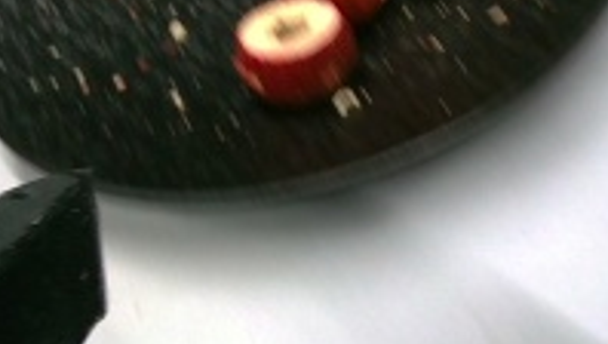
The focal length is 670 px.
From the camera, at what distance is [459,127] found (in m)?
0.147

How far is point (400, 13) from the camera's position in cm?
19.0

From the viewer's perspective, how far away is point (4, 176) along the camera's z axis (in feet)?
0.675

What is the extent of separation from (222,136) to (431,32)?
6.3 centimetres

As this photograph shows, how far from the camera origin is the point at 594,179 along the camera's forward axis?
0.155 metres

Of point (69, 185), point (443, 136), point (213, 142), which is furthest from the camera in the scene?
point (213, 142)

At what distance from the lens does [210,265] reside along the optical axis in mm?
169

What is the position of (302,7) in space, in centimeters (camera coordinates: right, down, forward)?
(0.0, -4.3, 17.4)

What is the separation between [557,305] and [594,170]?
0.036 metres

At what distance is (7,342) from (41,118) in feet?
0.419

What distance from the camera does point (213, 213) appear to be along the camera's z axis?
0.584ft

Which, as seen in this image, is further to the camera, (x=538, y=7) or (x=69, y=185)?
(x=538, y=7)

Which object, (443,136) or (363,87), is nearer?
(443,136)

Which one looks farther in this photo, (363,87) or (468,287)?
(363,87)

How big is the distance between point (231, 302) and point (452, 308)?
5.2 cm

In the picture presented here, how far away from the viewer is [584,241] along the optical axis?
0.147 metres

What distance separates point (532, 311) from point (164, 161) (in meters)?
0.093

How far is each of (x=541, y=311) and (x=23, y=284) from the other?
10.7 centimetres

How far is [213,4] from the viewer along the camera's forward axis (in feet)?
0.695

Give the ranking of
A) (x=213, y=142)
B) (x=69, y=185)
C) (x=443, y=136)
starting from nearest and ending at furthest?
(x=69, y=185) < (x=443, y=136) < (x=213, y=142)

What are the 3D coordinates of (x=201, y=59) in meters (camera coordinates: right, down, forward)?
(-0.030, -0.033, 0.196)

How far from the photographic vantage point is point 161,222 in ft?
0.593

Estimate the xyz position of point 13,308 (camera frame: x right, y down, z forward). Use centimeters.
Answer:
(-3.0, 1.4, 7.1)
